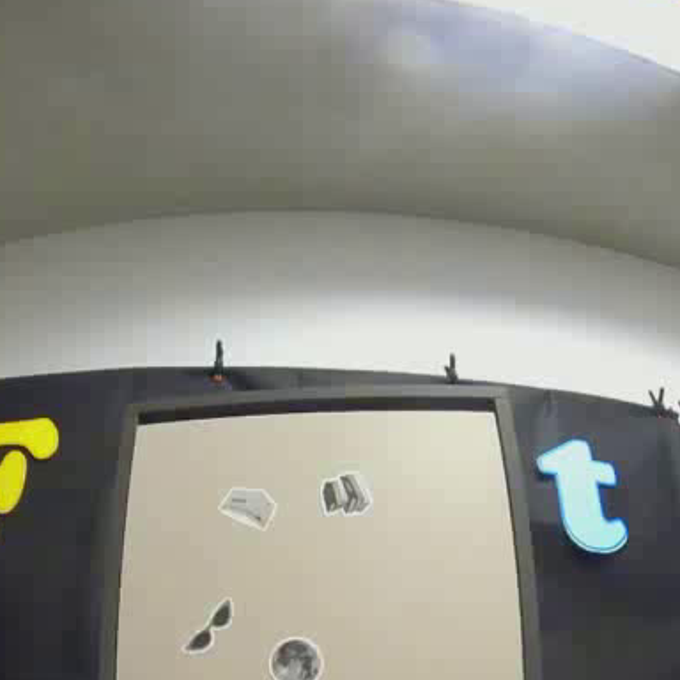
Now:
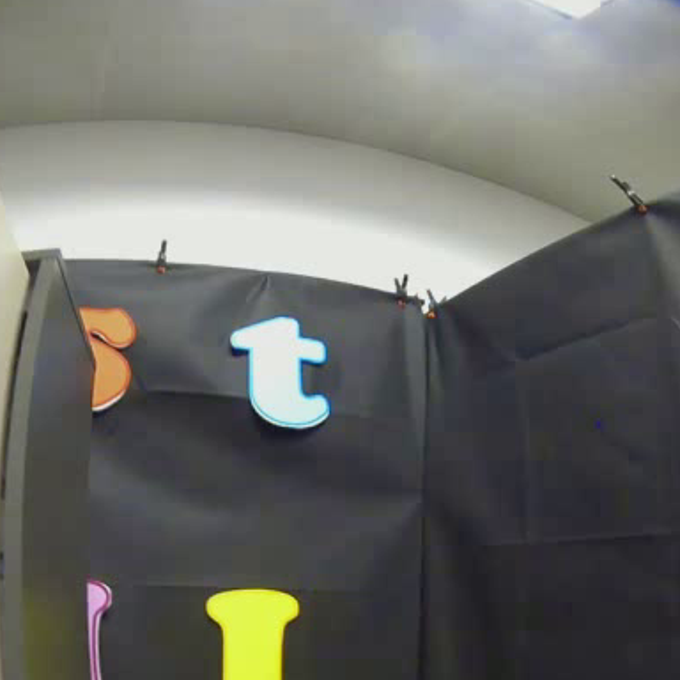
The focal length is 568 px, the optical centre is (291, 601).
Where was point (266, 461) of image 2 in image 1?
[573, 584]
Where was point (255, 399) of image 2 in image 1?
[569, 525]
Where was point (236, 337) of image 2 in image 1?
[542, 462]
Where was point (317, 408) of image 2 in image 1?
[618, 532]
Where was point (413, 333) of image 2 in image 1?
[676, 448]
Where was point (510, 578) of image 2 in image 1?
out of view
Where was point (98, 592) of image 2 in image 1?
out of view
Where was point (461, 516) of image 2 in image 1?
out of view
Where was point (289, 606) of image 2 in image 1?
out of view
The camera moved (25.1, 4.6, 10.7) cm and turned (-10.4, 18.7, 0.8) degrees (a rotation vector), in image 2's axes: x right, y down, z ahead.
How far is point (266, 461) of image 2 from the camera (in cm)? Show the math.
Same point in image 1: (573, 584)
Lens distortion: too large to triangulate
Depth by eye: about 95.1 cm
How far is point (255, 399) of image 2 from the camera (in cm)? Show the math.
Same point in image 1: (569, 525)
Lens distortion: too large to triangulate
Depth by eye: about 93.6 cm
